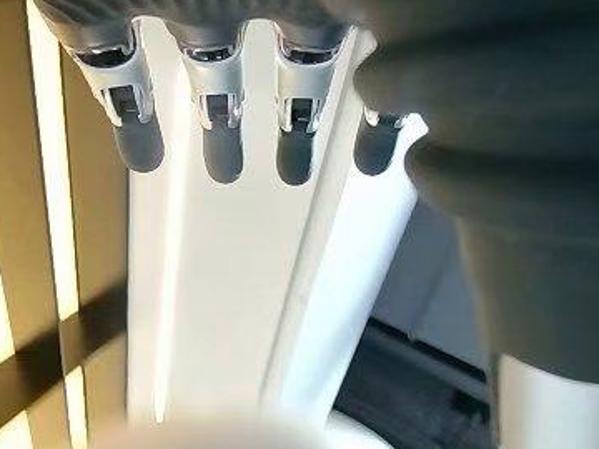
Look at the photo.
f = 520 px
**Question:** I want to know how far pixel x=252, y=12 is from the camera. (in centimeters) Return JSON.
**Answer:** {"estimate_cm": 11.3}

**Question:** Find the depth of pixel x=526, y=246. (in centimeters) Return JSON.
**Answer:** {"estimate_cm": 9.8}

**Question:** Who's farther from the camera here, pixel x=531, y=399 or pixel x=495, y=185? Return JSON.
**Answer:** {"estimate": "pixel x=531, y=399"}

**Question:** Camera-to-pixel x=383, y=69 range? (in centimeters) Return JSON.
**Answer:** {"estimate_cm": 7.9}

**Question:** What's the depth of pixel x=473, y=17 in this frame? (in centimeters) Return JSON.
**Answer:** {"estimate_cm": 6.7}

